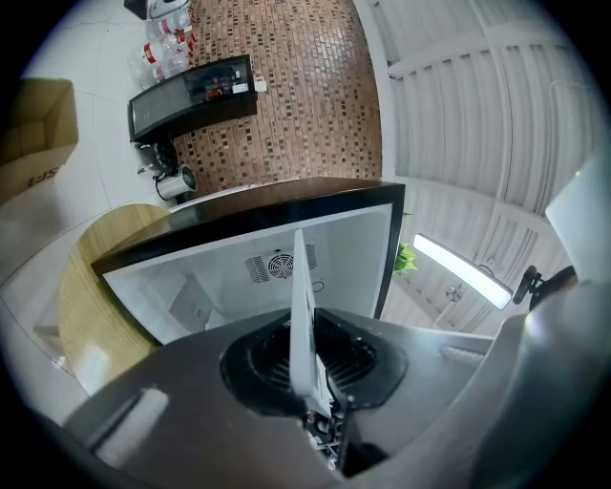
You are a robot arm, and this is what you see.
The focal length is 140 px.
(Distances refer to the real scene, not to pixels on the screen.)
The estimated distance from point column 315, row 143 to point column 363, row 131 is 53.1 cm.
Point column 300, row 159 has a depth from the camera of 116.1 cm.
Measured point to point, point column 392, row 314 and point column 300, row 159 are 296.9 cm apart.
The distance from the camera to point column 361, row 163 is 132.5 cm.
